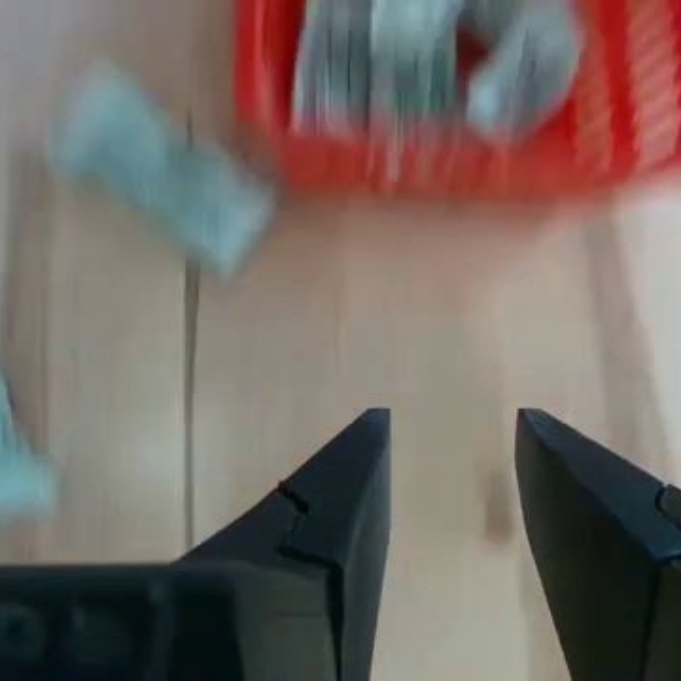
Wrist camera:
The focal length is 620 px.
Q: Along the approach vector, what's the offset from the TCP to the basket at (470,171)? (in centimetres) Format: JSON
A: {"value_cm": 5.0}
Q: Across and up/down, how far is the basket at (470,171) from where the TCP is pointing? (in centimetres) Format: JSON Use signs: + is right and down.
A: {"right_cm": 0.4, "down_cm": -4.2}
